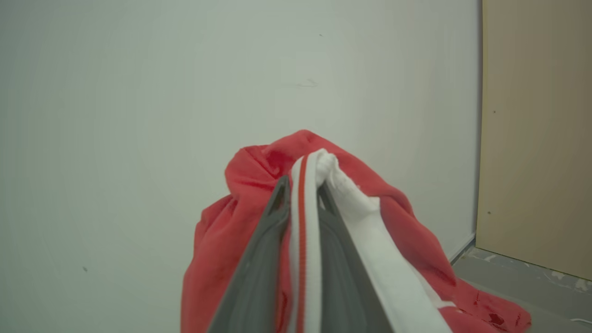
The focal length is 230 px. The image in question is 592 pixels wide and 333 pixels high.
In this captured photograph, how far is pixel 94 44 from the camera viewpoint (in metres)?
0.296

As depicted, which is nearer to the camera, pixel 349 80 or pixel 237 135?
pixel 237 135

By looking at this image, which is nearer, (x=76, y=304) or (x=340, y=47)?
(x=76, y=304)

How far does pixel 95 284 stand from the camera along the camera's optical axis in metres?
0.320

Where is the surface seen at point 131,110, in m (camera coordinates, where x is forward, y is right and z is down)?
(0.332, -0.253, -0.100)

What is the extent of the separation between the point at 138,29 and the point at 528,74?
1129mm

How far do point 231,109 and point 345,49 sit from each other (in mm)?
315

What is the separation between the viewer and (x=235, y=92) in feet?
1.359

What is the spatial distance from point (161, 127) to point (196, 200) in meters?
0.135

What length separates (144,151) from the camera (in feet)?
1.142

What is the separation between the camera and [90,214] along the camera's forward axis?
316 millimetres

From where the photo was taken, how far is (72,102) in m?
0.293

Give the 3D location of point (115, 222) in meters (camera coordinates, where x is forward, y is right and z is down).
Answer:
(0.335, -0.280, 0.071)

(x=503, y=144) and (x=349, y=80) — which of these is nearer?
(x=349, y=80)

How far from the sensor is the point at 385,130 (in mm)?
617

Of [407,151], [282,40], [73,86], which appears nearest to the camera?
[73,86]

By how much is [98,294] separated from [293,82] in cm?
50.3

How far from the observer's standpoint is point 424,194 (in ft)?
2.444

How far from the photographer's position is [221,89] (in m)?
0.399

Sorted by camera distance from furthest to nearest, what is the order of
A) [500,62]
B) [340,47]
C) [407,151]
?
[500,62]
[407,151]
[340,47]

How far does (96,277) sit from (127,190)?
0.137 m

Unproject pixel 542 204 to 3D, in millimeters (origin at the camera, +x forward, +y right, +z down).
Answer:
(782, 901, 103)

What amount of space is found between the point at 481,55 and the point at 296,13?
0.879 m
